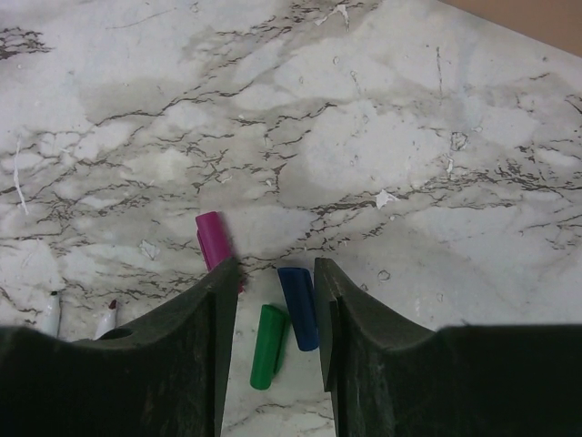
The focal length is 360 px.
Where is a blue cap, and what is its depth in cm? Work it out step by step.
Location: (296, 279)
Edge pixels: (292, 268), (314, 348)
Size in pixels = √((314 − 292)² + (348 − 268)²) = 83 px
True size ≈ 4.1 cm
Distance from the camera = focal length × true size ÷ size in pixels = 360 × 4.1 ÷ 83 = 17.8 cm
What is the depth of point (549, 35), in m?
0.153
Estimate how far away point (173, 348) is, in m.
0.066
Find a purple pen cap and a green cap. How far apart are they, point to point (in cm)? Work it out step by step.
Purple pen cap: at (211, 234), depth ≈ 17.3 cm
Green cap: at (274, 323), depth ≈ 17.3 cm
Difference in the image plane ≈ 5.3 cm
Depth difference = 17.3 − 17.3 = 0.0 cm
Total distance = √(difference in the image plane² + depth difference²) = √(5.3² + 0.0²) = 5.3 cm
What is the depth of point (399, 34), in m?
0.165
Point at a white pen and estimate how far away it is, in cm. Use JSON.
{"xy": [112, 313], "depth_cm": 19.1}
